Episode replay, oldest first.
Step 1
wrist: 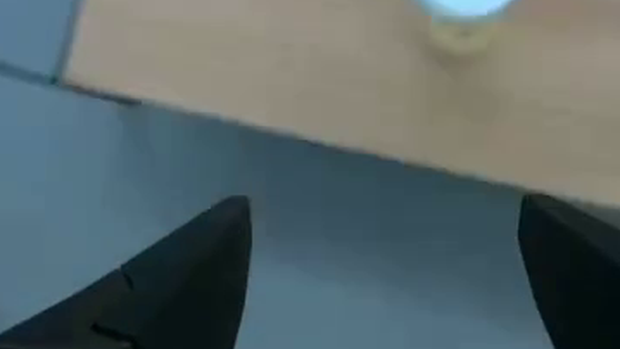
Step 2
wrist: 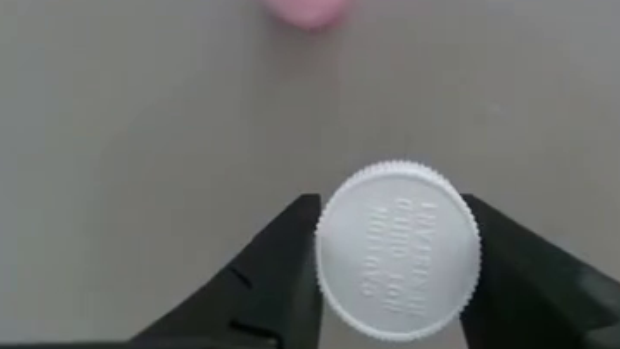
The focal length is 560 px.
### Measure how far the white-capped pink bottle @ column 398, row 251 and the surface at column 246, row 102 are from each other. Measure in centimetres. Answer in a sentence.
The real-world distance between the white-capped pink bottle @ column 398, row 251 and the surface at column 246, row 102 is approximately 7.9 centimeters.

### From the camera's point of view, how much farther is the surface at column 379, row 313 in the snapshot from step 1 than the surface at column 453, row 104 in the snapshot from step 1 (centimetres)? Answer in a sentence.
The surface at column 379, row 313 in the snapshot from step 1 is more remote from the camera than the surface at column 453, row 104 in the snapshot from step 1 by 5.5 centimeters.

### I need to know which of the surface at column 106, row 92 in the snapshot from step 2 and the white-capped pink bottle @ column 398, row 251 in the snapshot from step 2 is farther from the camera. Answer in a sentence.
When the surface at column 106, row 92 in the snapshot from step 2 and the white-capped pink bottle @ column 398, row 251 in the snapshot from step 2 are compared by camera distance, the farther is the surface at column 106, row 92 in the snapshot from step 2.

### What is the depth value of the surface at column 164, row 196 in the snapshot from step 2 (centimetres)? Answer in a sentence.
The z-distance from the camera to the surface at column 164, row 196 in the snapshot from step 2 is 15.6 centimeters.

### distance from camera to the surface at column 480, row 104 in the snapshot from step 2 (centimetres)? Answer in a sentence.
Measured from the camera, the surface at column 480, row 104 in the snapshot from step 2 is 14.6 centimeters away.

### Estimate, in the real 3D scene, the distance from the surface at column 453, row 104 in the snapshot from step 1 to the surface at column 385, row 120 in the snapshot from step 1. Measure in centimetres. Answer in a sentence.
The distance of the surface at column 453, row 104 in the snapshot from step 1 from the surface at column 385, row 120 in the snapshot from step 1 is about 2.4 centimeters.

